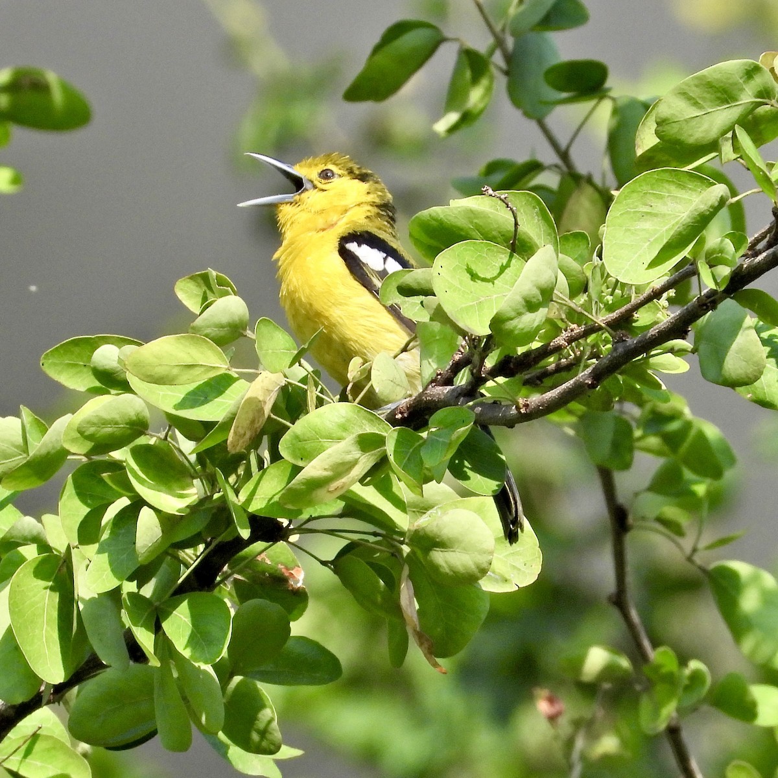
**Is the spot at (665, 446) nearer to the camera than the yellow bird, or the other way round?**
The spot at (665, 446)

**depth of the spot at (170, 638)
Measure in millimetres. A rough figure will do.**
245 mm

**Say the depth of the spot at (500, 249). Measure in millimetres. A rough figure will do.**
245 mm

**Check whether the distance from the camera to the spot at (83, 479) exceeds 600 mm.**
No

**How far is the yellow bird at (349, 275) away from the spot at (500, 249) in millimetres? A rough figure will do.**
188 mm

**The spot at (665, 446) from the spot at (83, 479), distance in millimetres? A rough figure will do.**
133 mm

